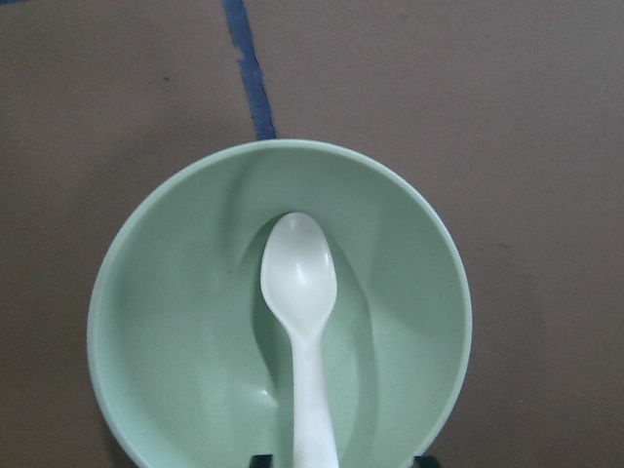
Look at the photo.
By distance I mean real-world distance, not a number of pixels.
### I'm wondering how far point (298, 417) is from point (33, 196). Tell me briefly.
Around 14.5 centimetres.

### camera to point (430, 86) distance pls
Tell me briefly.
I'd say 22.5 centimetres.

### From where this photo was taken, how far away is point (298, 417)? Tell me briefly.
Its depth is about 16.5 centimetres.

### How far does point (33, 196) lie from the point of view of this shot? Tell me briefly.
Around 19.4 centimetres.

